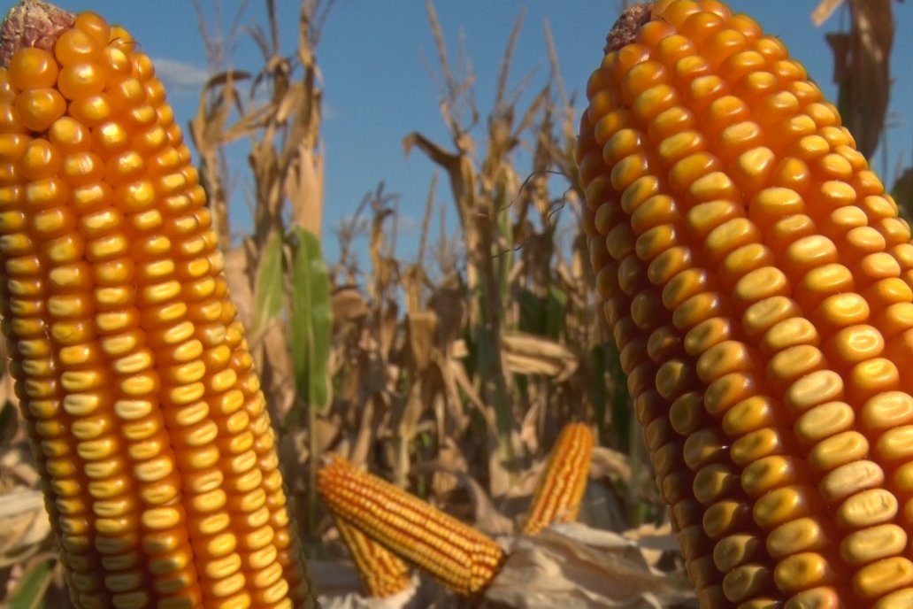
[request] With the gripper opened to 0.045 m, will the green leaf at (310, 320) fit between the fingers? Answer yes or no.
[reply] no
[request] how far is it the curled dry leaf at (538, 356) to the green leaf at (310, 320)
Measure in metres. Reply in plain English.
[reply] Roughly 0.55 m.
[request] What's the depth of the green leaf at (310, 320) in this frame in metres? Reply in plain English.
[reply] About 2.65 m from the camera.
